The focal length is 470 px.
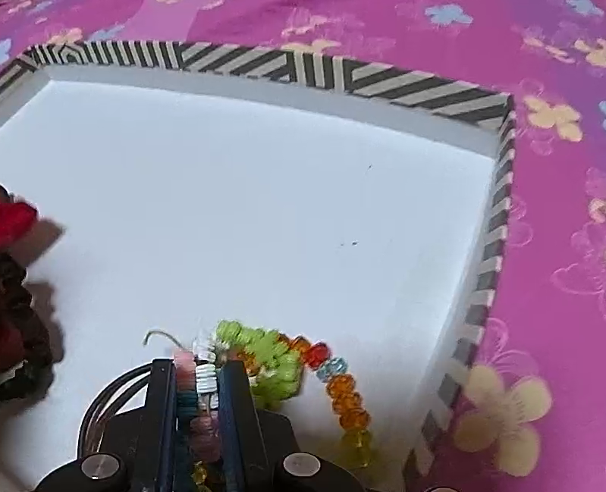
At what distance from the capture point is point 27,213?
0.189 m

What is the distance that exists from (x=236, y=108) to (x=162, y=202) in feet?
0.242

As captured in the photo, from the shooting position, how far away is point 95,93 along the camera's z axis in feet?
0.932

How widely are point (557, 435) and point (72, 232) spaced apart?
0.734 feet

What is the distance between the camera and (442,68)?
267 mm

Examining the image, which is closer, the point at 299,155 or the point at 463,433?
the point at 463,433

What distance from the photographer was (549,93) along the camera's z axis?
245mm

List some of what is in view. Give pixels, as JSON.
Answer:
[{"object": "thin dark wire hoop", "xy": [107, 396]}]

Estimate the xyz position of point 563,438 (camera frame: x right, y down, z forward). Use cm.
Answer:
(9.3, 6.2, 13.2)

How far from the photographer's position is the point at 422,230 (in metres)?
0.188

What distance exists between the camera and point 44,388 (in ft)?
0.508

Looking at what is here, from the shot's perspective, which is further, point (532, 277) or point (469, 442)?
point (532, 277)

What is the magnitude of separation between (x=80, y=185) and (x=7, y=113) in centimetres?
13.1

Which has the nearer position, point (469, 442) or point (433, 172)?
point (469, 442)

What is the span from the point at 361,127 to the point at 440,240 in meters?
0.075

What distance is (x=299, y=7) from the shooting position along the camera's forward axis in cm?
32.3

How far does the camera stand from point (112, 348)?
0.542ft

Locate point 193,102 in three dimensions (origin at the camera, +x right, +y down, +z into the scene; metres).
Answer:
(-0.061, -0.084, 0.259)
